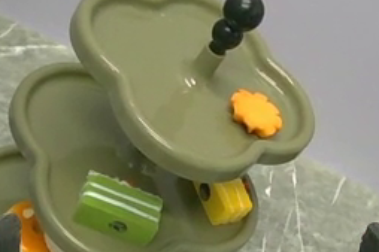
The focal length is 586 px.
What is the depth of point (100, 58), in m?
0.399
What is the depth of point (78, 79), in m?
0.549
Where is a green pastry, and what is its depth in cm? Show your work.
Pixel: (117, 206)
Edges: (79, 195), (159, 224)
Size in the image = √((159 - 79)² + (224 - 195)²) = 85 px
Physical size ≈ 6.7 cm
Distance = focal length · physical size / size in the image = 586 · 6.7 / 85 = 46.2 cm
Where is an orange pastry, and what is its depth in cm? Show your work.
Pixel: (257, 113)
Edges: (232, 94), (278, 131)
Size in the image = √((278 - 232)² + (131 - 94)²) = 59 px
Physical size ≈ 4.5 cm
Distance = focal length · physical size / size in the image = 586 · 4.5 / 59 = 44.7 cm
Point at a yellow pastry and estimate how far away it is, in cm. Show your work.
Pixel: (224, 199)
Edges: (203, 207), (250, 197)
Size in the image = √((250 - 203)² + (207 - 197)²) = 48 px
Physical size ≈ 4.3 cm
Distance = focal length · physical size / size in the image = 586 · 4.3 / 48 = 52.5 cm
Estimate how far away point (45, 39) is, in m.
0.758
